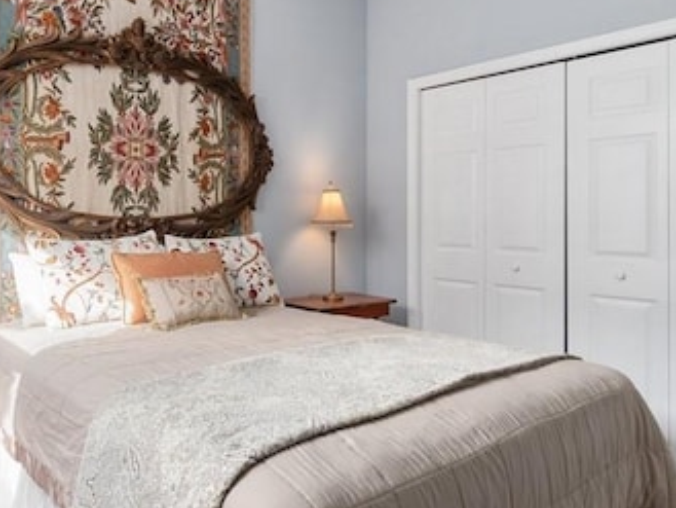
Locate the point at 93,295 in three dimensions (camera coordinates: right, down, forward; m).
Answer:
(-1.02, 0.17, 2.32)

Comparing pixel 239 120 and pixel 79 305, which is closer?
pixel 79 305

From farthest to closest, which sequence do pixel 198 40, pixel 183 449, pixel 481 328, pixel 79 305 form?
pixel 481 328 > pixel 198 40 > pixel 79 305 > pixel 183 449

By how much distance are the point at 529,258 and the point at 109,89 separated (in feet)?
7.94

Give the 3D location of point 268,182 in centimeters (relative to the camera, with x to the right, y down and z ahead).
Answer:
(-44, -44, 352)

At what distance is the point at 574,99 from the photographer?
3189 mm

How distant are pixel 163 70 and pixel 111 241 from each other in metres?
0.96

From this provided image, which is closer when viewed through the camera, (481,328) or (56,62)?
(56,62)

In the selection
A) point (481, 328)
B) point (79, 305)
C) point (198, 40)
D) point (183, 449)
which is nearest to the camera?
point (183, 449)

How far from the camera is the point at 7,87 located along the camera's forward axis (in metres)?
2.36

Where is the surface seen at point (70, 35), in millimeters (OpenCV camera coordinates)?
(-1253, -1022, 2531)

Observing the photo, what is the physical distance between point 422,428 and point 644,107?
2327 mm

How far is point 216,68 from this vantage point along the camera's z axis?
3.18 metres

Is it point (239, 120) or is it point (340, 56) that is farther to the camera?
point (340, 56)

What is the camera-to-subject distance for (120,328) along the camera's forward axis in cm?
227

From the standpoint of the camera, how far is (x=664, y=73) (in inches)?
114

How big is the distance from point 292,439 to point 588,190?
2505 millimetres

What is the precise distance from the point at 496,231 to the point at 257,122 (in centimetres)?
153

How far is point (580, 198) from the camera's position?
322cm

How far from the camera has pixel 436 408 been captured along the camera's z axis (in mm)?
1451

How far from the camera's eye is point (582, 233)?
3228 millimetres

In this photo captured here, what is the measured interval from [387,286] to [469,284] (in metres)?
0.61

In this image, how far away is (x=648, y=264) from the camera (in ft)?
9.93
